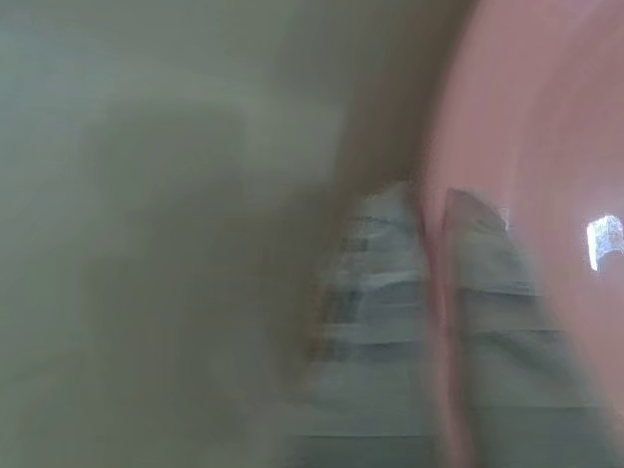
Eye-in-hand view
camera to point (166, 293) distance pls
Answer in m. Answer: about 0.138m
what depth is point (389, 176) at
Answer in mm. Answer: about 145mm
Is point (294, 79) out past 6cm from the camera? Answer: yes
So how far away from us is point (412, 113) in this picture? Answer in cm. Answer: about 14.5cm
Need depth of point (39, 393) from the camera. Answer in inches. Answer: about 5.3in
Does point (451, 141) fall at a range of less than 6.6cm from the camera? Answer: no
